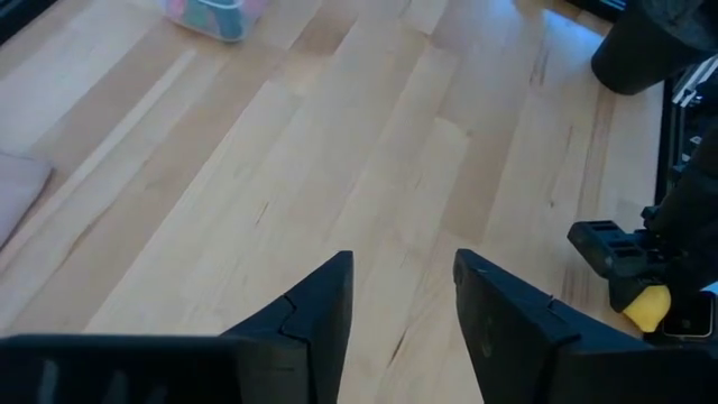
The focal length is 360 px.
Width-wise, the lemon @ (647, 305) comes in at 4 cm.
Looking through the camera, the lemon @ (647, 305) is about 34 cm away.
